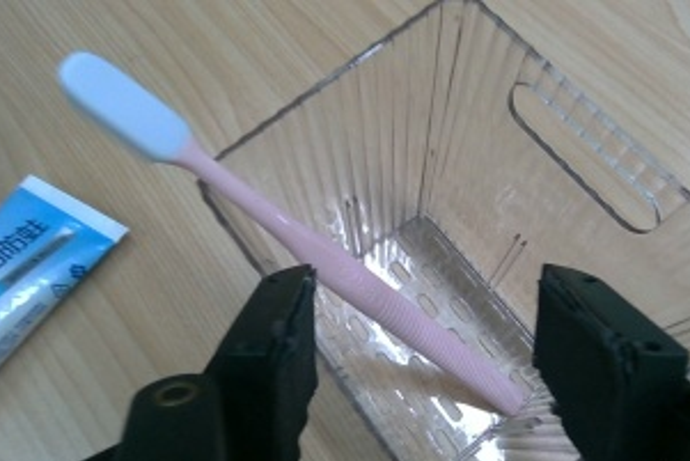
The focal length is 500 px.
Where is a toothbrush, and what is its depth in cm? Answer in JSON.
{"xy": [104, 90], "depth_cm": 10.8}
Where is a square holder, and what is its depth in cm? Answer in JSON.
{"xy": [443, 157], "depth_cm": 19.2}
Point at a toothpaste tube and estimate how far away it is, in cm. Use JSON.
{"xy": [46, 237], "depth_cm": 22.4}
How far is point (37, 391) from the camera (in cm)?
21.1
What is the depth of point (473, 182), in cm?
18.6
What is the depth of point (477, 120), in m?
0.16
